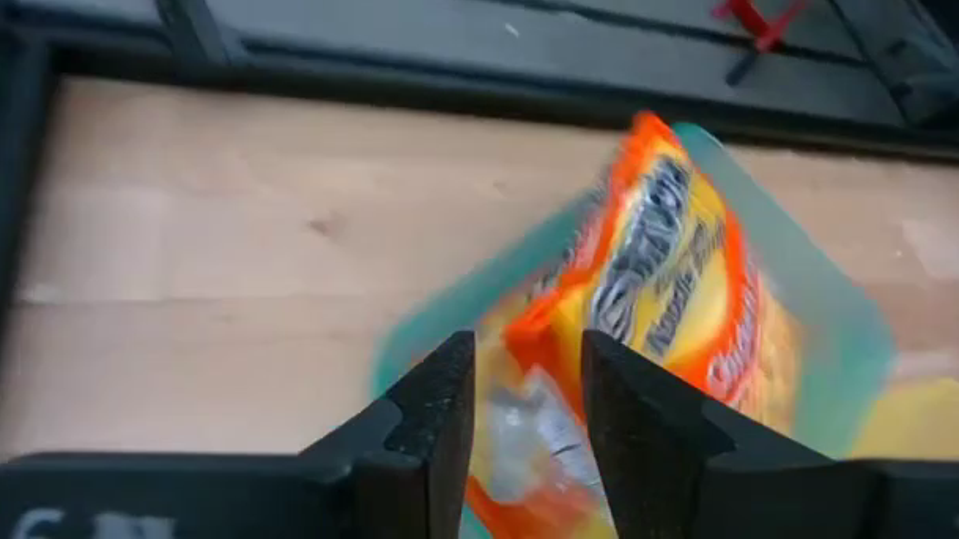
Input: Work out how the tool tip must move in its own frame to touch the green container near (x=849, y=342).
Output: right 0.213 metres, down 0.095 metres, forward 0.173 metres
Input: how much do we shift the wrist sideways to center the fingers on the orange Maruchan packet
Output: right 0.044 metres
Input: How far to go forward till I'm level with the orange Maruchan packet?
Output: 0.049 metres
